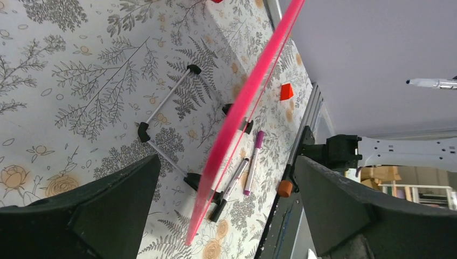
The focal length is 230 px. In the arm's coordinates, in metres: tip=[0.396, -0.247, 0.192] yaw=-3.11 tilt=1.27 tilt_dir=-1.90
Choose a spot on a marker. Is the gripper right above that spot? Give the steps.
Marker: pixel (259, 140)
Going straight down, the gripper lands at: (108, 172)
Gap right in the image ≈ 0.299 m
Gap up in the image ≈ 0.082 m
Image right, in the arm's axes = (cos(yaw), sin(yaw)) = (cos(-3.11), sin(-3.11)) = (-1.000, -0.032)
Image up, in the arm's axes = (-sin(yaw), cos(yaw)) = (0.032, -1.000)
Move = gap right × image right + gap up × image up = 0.299 × (-1.000, -0.032) + 0.082 × (0.032, -1.000) = (-0.296, -0.092) m
Goal = tip + move = (0.396, -0.247) + (-0.296, -0.092) = (0.100, -0.339) m
Distance to move = √((-0.296)² + (-0.092)²) = 0.310 m
Lined up (within 0.02 m)? 0.310 ≥ 0.02, so no
